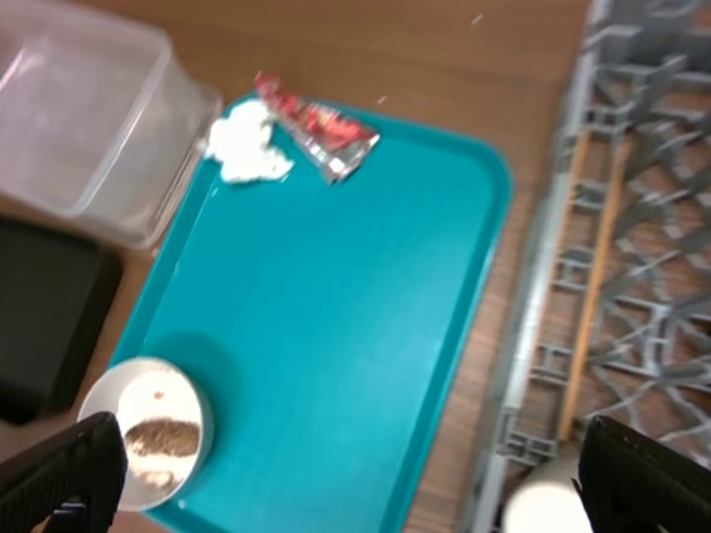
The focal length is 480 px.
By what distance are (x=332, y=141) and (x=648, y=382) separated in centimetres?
33.2

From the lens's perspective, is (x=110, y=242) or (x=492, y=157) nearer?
(x=492, y=157)

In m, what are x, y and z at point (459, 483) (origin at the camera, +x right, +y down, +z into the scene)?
(0.085, 0.176, 0.390)

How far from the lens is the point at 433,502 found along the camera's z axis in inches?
15.25

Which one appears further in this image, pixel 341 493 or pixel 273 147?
pixel 273 147

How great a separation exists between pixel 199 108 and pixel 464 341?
1.157 ft

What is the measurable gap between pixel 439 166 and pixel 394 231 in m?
0.075

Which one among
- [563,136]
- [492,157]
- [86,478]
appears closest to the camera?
[86,478]

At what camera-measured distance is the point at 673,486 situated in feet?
0.227

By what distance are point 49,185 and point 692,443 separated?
66.5 cm

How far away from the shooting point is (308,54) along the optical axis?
518mm

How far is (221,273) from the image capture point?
47.3 centimetres

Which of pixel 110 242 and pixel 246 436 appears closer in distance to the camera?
pixel 246 436

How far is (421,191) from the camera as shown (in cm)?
45.2

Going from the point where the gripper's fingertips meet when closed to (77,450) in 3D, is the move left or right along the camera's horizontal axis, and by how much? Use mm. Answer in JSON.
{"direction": "left", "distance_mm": 45}

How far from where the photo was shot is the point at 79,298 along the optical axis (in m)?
0.497

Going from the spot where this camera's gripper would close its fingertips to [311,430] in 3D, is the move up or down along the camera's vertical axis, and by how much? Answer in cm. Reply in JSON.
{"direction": "down", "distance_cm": 10.8}

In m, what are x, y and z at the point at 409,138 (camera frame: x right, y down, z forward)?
(0.052, -0.123, 0.463)

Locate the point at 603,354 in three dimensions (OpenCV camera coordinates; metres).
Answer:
(0.193, 0.069, 0.375)

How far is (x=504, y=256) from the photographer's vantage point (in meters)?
0.423

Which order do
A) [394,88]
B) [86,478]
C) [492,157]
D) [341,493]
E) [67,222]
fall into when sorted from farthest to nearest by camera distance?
1. [67,222]
2. [394,88]
3. [492,157]
4. [341,493]
5. [86,478]

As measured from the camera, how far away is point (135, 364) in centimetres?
43.3

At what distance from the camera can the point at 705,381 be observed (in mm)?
315

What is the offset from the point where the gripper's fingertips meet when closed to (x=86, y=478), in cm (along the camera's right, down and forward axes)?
(-4.5, 0.2, -1.3)

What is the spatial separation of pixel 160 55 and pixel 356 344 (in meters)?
0.312

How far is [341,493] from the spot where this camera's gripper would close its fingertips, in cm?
34.4

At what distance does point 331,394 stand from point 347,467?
0.201 feet
